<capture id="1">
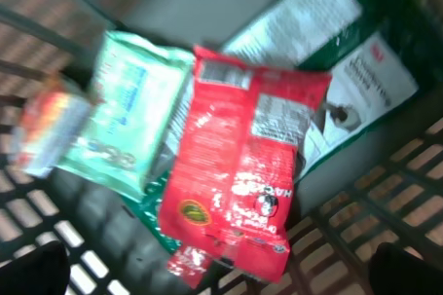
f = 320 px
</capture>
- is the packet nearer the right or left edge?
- Left
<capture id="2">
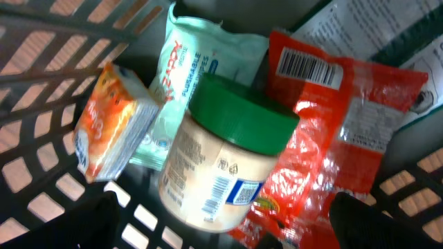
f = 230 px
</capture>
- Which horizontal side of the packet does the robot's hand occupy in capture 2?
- Right
